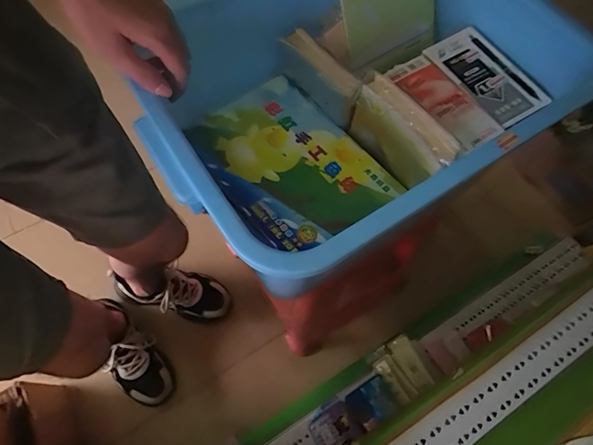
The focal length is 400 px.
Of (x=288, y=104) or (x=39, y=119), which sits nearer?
(x=39, y=119)

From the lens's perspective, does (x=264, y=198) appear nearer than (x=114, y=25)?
No

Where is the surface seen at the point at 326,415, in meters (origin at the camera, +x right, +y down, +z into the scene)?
(0.056, 0.366, 0.754)

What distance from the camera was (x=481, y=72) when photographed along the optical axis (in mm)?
496

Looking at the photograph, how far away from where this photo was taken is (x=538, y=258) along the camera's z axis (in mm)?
904

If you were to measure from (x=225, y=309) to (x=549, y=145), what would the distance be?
0.935 meters

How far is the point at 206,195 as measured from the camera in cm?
34.6

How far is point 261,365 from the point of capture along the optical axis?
0.945 meters

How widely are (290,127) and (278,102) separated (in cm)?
5.4

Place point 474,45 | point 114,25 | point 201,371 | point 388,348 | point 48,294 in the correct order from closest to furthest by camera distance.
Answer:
point 114,25, point 48,294, point 474,45, point 388,348, point 201,371

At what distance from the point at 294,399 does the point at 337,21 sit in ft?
2.566

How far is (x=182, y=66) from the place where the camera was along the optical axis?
0.380 meters

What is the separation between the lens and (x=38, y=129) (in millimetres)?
382

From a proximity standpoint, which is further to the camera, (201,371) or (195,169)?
(201,371)

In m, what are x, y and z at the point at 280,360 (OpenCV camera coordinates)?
(-0.039, 0.328, 0.943)

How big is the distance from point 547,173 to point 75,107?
112.5cm

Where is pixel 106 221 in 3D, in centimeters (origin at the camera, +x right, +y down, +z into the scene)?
(-21.5, -0.1, 45.2)

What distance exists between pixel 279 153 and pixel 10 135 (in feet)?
0.964

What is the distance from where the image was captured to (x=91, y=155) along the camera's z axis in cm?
43.0

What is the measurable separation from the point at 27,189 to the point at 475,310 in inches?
32.85

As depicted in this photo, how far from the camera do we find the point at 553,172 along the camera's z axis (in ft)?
3.471

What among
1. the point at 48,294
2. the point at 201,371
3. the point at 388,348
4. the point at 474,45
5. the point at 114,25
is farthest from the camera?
the point at 201,371

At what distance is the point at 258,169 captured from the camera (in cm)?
52.1
